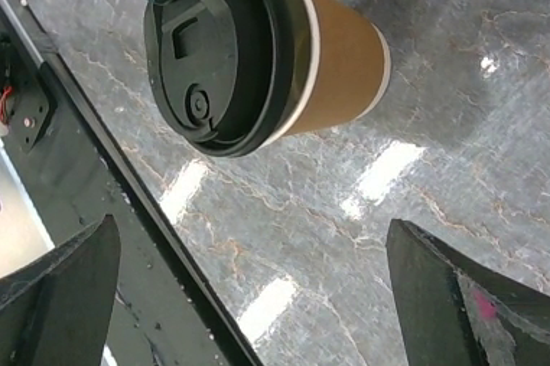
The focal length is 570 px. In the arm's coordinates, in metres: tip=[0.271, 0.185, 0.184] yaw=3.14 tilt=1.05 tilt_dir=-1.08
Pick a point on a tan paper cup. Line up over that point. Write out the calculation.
Tan paper cup: at (344, 82)
Where the gripper would land: (475, 197)
Gap right in the picture ~ -0.039 m
Gap up in the picture ~ 0.055 m
Picture right, in the arm's axes = (cos(yaw), sin(yaw)) = (cos(3.14), sin(3.14)) = (-1.000, 0.002)
Picture up, in the arm's axes = (-sin(yaw), cos(yaw)) = (-0.002, -1.000)
Move = gap right * picture right + gap up * picture up = -0.039 * (-1.000, 0.002) + 0.055 * (-0.002, -1.000) = (0.039, -0.055) m
Goal = tip + move = (0.271, 0.185) + (0.039, -0.055) = (0.310, 0.130) m
Length of the move = sqrt(0.039**2 + (-0.055)**2) = 0.067 m
Lined up before moving (within 0.02 m)? 0.067 >= 0.02, so no
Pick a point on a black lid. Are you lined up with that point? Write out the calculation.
Black lid: at (223, 41)
Where the gripper would land: (475, 197)
Gap right in the picture ~ -0.056 m
Gap up in the picture ~ 0.067 m
Picture right, in the arm's axes = (cos(yaw), sin(yaw)) = (cos(3.14), sin(3.14)) = (-1.000, 0.002)
Picture up, in the arm's axes = (-sin(yaw), cos(yaw)) = (-0.002, -1.000)
Move = gap right * picture right + gap up * picture up = -0.056 * (-1.000, 0.002) + 0.067 * (-0.002, -1.000) = (0.056, -0.067) m
Goal = tip + move = (0.271, 0.185) + (0.056, -0.067) = (0.327, 0.118) m
Length of the move = sqrt(0.056**2 + (-0.067)**2) = 0.087 m
Lined up (within 0.02 m)? 0.087 >= 0.02, so no
